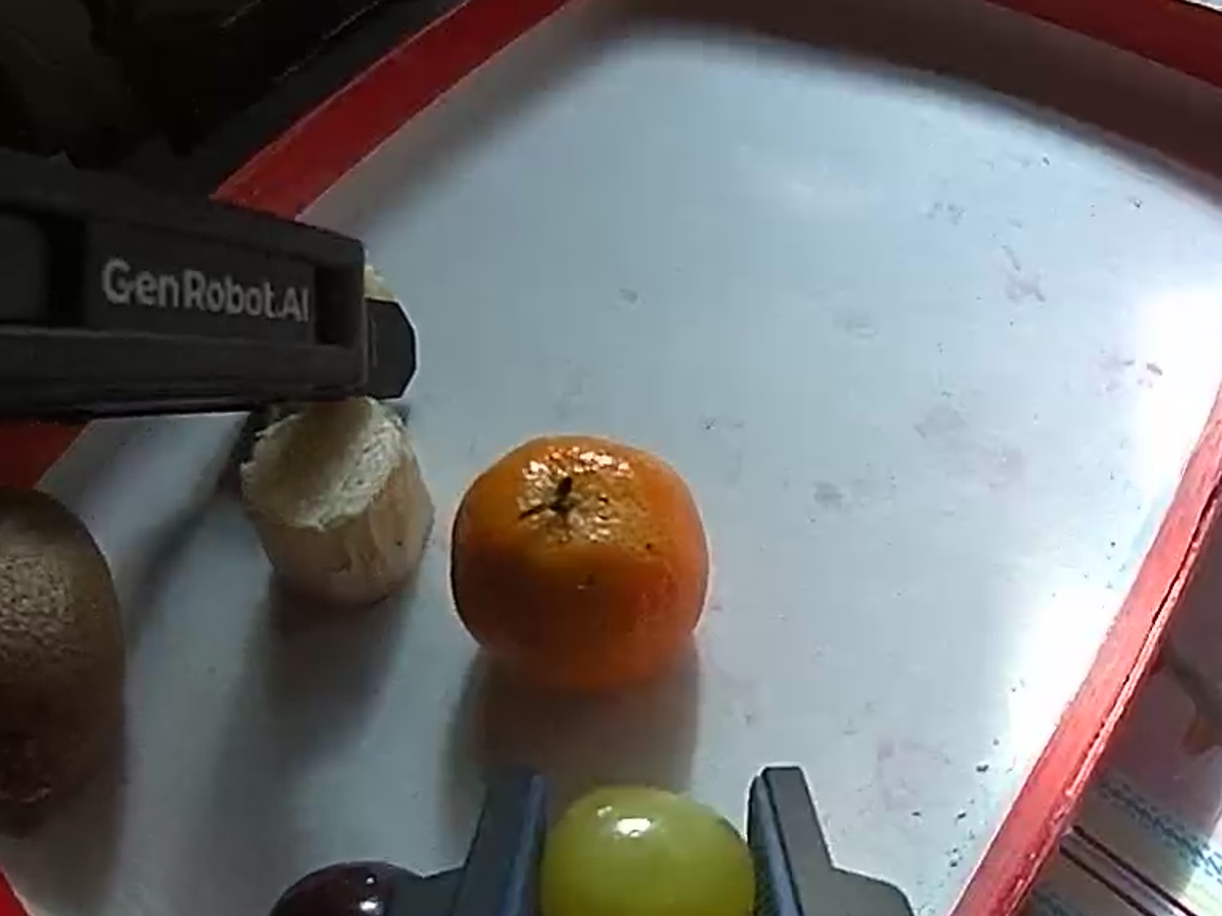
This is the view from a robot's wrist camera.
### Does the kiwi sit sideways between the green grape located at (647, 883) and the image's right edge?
no

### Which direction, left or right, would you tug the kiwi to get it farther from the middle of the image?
left

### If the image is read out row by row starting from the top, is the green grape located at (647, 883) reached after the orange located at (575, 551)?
yes

